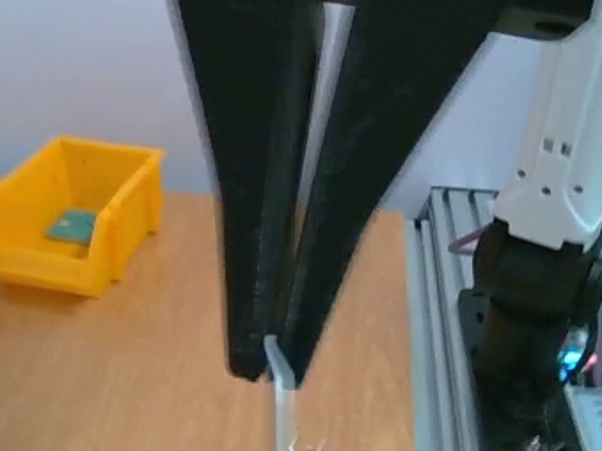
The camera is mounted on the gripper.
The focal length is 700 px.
The depth of pixel (450, 386) is 53.7 cm.
Pixel (528, 354) has a depth from the camera of 50.6 cm.
The camera's distance to pixel (121, 242) is greater than its distance to pixel (297, 197) by 52.0 cm.
The camera sees pixel (57, 213) at a depth of 71.3 cm.
Pixel (576, 158) sits 41.5 cm from the camera.
The z-distance from the camera to pixel (116, 414) is 49.0 cm.
The direct distance between pixel (576, 158) and pixel (297, 197) works out to 34.9 cm.
